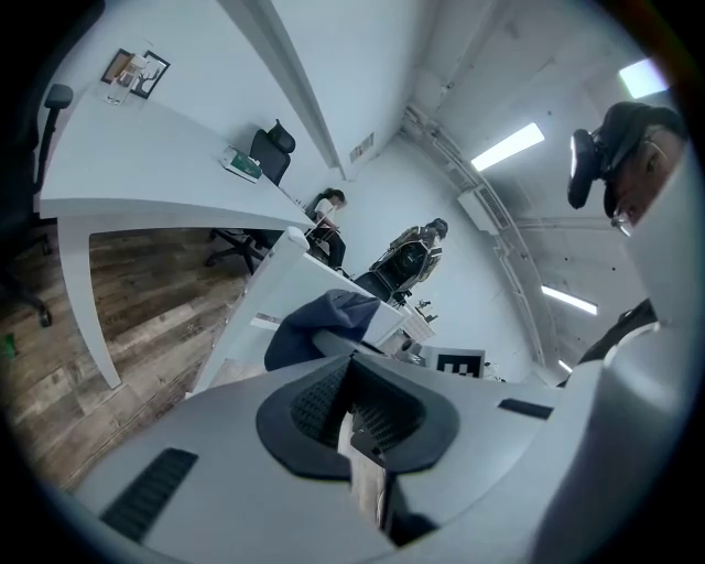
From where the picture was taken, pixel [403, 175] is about 286.7 centimeters away.
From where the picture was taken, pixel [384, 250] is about 321.1 centimeters away.
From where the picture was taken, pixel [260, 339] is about 22.3 centimeters away.
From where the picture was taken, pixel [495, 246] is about 269.8 centimeters away.
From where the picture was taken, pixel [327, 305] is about 16.3 centimeters away.
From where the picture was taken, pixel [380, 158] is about 284.5 centimeters away.
